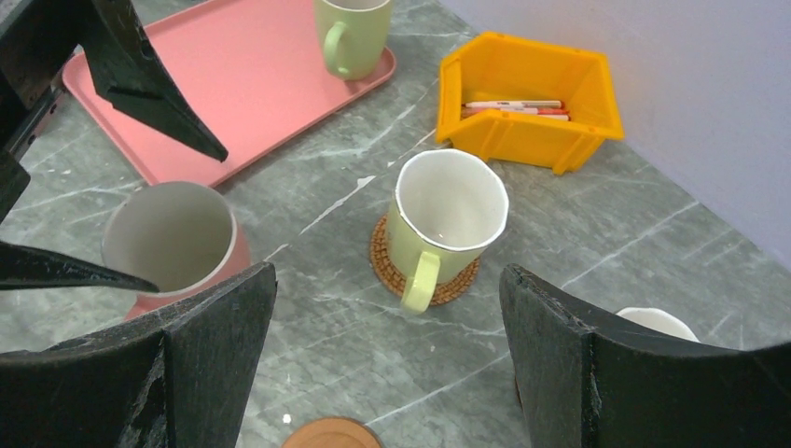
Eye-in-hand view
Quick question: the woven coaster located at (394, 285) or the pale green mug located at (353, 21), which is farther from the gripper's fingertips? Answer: pale green mug
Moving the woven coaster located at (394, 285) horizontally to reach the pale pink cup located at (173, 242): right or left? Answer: left
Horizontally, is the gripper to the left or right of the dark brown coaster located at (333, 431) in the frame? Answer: right
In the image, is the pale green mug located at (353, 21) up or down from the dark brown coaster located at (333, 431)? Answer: up
